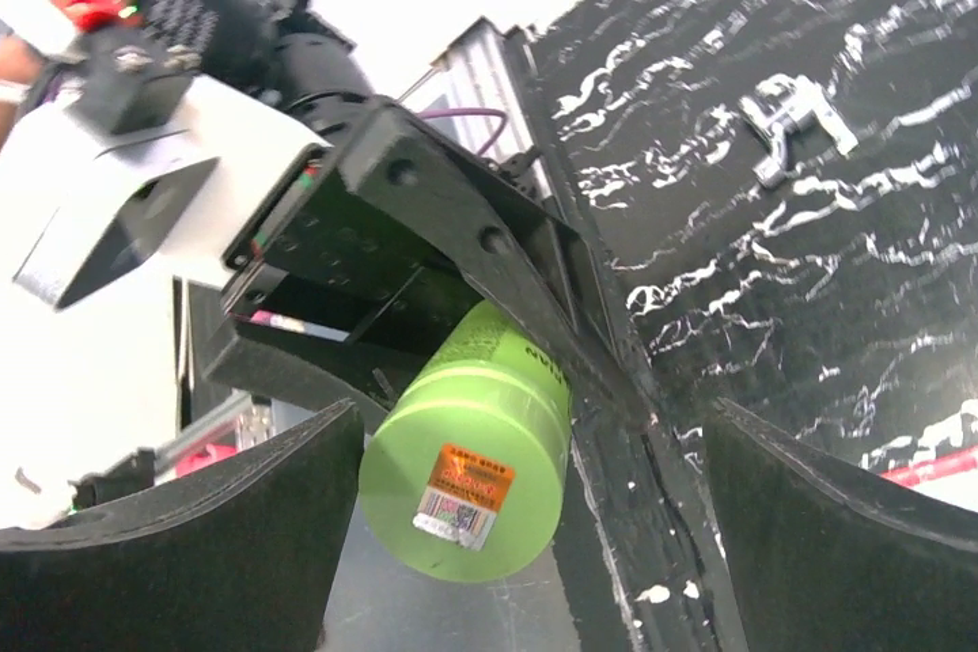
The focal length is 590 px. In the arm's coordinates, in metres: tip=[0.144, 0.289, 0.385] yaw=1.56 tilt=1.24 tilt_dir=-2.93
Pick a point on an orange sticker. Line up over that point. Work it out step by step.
Orange sticker: pixel (473, 478)
Where the gripper would land: (532, 407)
Offset right in the picture ≈ -0.009 m
Offset up in the picture ≈ -0.018 m
Picture right, in the arm's axes = (cos(yaw), sin(yaw)) = (cos(1.56), sin(1.56)) = (0.011, 1.000)
Picture up, in the arm's axes = (-sin(yaw), cos(yaw)) = (-1.000, 0.011)
Move = offset right × picture right + offset up × picture up = -0.009 × (0.011, 1.000) + (-0.018) × (-1.000, 0.011) = (0.018, -0.009) m
New position = tip + move = (0.144, 0.289) + (0.018, -0.009) = (0.162, 0.280) m
Length of the move = √(0.018² + (-0.009)²) = 0.02012 m
Lined up to begin with (within 0.02 m)? 0.02012 ≥ 0.02, so no
